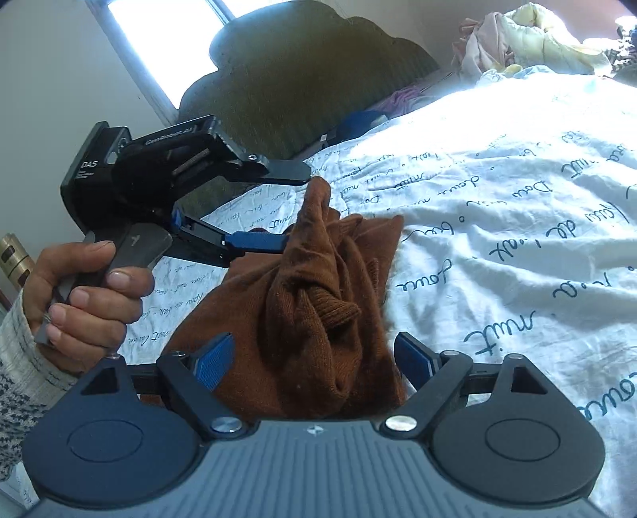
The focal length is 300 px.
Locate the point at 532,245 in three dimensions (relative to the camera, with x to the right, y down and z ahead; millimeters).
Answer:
(142, -15, 156)

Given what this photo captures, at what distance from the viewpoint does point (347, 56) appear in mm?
1332

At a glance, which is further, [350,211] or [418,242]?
[350,211]

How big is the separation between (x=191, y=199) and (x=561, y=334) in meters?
1.25

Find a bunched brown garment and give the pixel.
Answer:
[318,302]

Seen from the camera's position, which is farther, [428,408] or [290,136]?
[290,136]

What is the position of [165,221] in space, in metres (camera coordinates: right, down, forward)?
(-0.109, -0.034, 0.197)

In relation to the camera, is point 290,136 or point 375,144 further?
point 290,136

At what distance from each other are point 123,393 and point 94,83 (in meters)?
1.48

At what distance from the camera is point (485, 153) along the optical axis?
0.29 metres

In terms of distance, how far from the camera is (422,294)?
19.7cm

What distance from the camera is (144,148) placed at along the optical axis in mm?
146

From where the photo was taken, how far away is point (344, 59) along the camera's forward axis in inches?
52.17

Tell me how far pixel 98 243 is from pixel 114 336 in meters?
0.06

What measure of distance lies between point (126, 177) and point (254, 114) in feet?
3.98

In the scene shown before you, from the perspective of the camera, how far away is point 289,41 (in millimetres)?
1175

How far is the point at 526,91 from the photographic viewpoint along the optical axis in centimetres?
32.9

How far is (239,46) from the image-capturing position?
107.7 centimetres
